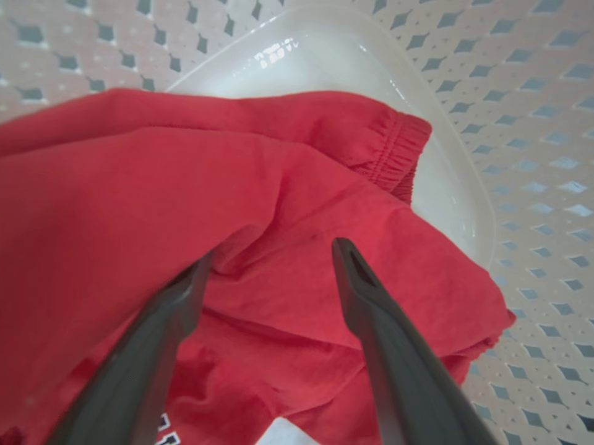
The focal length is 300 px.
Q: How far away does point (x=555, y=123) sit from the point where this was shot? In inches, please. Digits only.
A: 5.0
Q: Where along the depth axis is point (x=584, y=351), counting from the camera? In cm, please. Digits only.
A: 12.5
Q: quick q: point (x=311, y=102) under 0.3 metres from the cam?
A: Yes
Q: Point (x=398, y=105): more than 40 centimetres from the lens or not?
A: No
